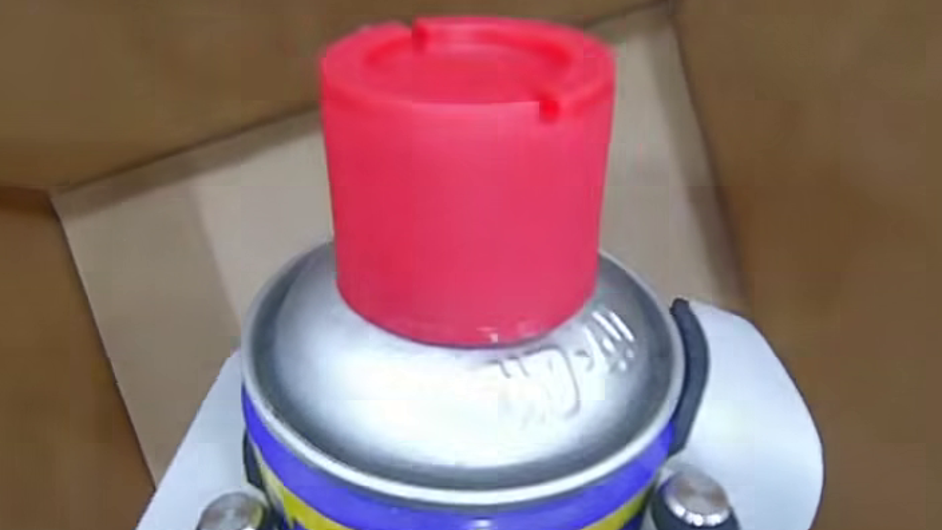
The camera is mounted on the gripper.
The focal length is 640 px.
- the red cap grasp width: 1in.
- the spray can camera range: 3in.
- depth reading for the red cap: 2in.
